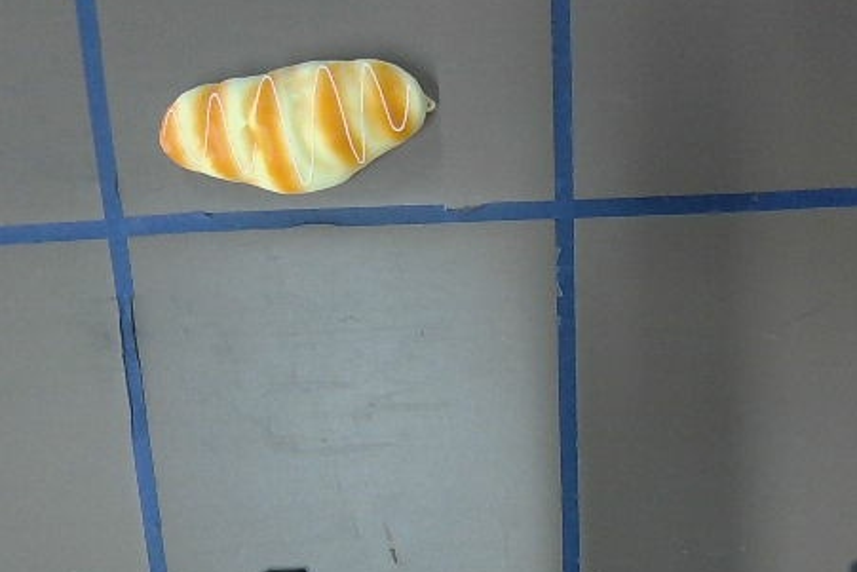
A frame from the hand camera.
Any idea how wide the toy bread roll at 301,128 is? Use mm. 60 mm
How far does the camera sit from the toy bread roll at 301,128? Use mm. 430 mm
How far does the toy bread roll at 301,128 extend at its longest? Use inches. 5.3 in
